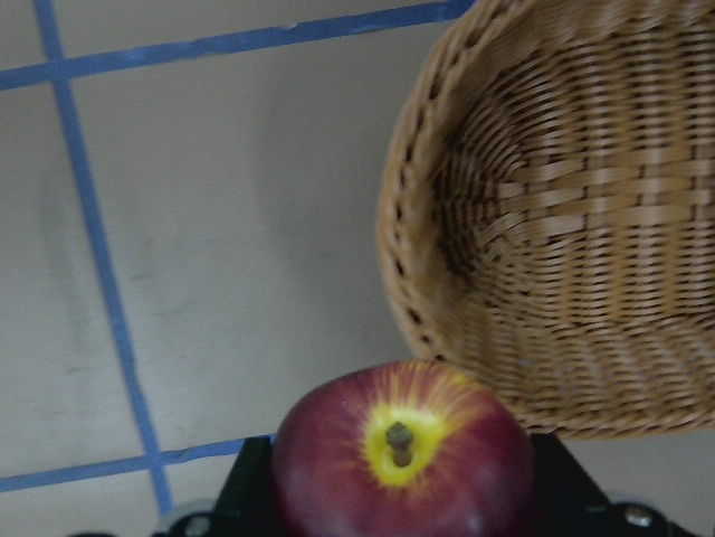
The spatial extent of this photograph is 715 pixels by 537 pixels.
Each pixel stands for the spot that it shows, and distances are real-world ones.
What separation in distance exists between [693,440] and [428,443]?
1.021 feet

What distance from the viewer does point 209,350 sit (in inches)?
12.12

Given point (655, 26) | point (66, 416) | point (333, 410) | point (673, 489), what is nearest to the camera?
point (333, 410)

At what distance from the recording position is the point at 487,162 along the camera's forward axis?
0.292 m

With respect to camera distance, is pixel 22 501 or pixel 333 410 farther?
pixel 22 501

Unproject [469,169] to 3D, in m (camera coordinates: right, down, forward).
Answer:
(0.062, -0.055, 0.291)

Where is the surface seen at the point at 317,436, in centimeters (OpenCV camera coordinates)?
(-1.1, 4.2, 13.1)

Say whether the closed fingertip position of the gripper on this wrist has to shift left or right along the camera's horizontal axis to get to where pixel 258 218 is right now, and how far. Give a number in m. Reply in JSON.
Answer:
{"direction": "left", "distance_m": 0.069}

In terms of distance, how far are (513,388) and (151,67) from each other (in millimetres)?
257

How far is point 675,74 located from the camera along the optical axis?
0.287 meters

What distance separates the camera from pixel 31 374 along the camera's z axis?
0.993 feet

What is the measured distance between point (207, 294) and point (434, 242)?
0.133 meters

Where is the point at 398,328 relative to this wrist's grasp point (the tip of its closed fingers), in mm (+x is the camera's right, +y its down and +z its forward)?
(11, -22, 154)

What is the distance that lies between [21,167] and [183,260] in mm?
97

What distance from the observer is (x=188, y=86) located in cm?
27.5

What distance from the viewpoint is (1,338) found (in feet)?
0.973

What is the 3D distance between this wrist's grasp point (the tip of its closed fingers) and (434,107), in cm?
15.0

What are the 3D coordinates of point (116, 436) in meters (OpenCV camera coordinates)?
(-0.148, 0.102, 0.316)

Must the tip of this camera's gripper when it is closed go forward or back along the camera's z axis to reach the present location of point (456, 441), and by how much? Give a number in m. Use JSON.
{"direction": "back", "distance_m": 0.033}

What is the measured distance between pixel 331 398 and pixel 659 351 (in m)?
0.246

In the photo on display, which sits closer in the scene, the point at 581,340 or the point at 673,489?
the point at 581,340

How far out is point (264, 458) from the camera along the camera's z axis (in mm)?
137

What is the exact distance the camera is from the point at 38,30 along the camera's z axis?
26.3 cm

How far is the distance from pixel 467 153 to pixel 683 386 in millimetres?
177

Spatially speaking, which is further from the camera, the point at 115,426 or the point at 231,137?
the point at 115,426

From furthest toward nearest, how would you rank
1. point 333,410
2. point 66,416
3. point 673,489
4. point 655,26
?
point 673,489
point 66,416
point 655,26
point 333,410

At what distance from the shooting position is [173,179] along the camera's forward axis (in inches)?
11.20
